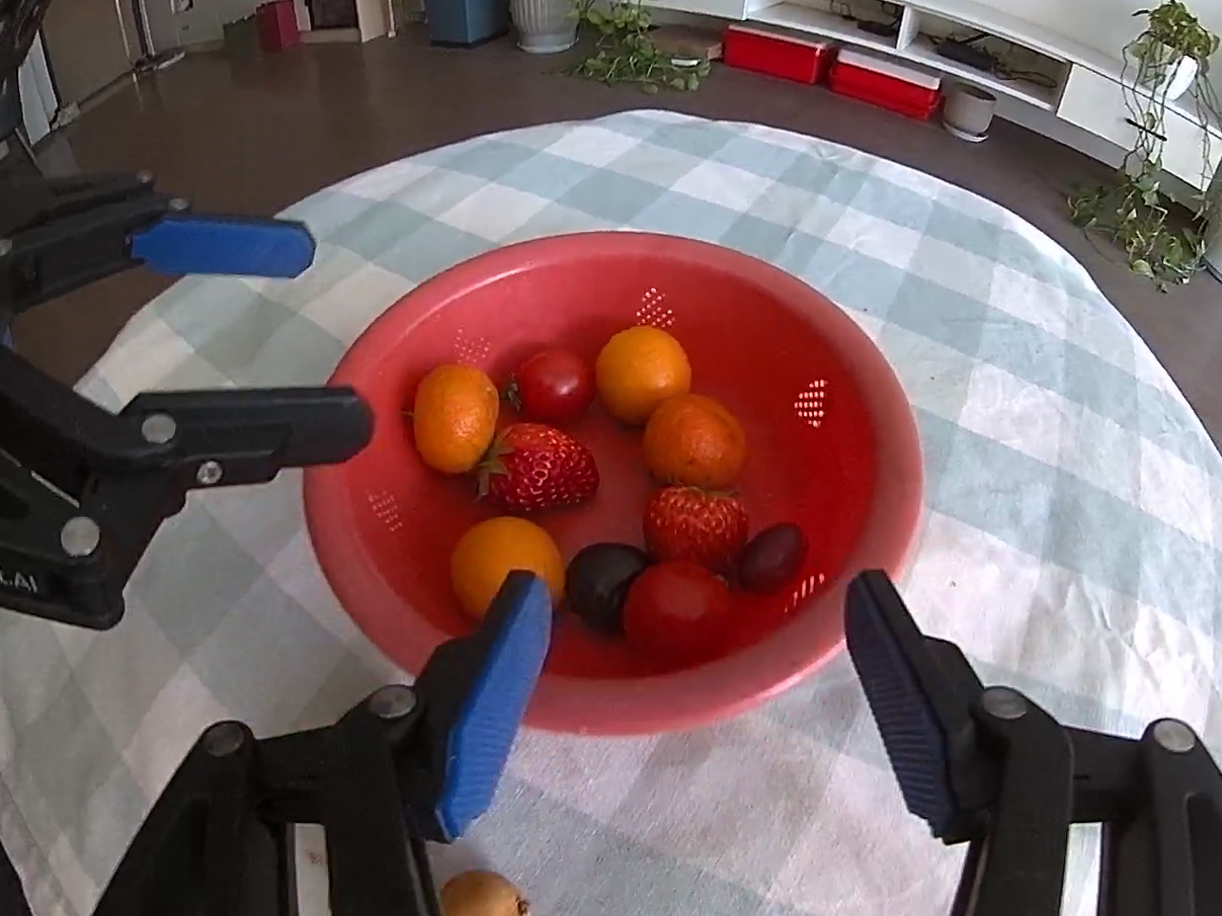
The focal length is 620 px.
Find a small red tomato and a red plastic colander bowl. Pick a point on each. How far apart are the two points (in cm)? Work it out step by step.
Small red tomato: at (678, 605), depth ~ 17.2 cm
Red plastic colander bowl: at (835, 464), depth ~ 21.0 cm
Offset in the image plane ~ 6.5 cm
Depth offset = 21.0 - 17.2 = 3.8 cm
Total distance = sqrt(offset in the image plane**2 + depth offset**2) = sqrt(6.5**2 + 3.8**2) = 7.5 cm
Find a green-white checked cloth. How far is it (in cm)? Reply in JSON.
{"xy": [745, 875], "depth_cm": 15.0}
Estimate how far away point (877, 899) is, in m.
0.143
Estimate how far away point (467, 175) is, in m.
0.384
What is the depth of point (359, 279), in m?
0.305
